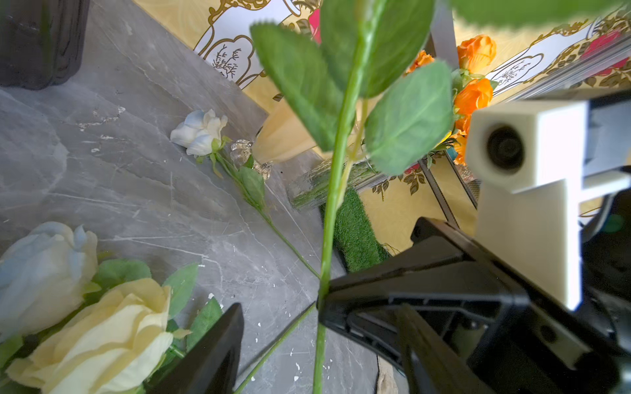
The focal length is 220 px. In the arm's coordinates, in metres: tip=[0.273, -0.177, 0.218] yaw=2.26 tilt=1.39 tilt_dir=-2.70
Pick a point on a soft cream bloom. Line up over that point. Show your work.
Soft cream bloom: pixel (104, 353)
Where the gripper would land: (167, 358)
Error right in the picture ≈ -0.039 m
Error up in the picture ≈ -0.005 m (measured parallel to the ground, though from here the point appears above the landing spot)
Picture right, in the arm's axes = (cos(yaw), sin(yaw)) = (cos(2.26), sin(2.26)) = (-0.636, 0.772)
Picture up, in the arm's axes = (-sin(yaw), cos(yaw)) = (-0.772, -0.636)
Move = error right × picture right + error up × picture up = -0.039 × (-0.636, 0.772) + (-0.005) × (-0.772, -0.636) = (0.029, -0.027) m
Target = tip + move = (0.273, -0.177) + (0.029, -0.027) = (0.302, -0.204) m
Distance to move = √(0.029² + (-0.027)²) = 0.040 m
Already lined up (within 0.02 m)? 0.040 ≥ 0.02, so no
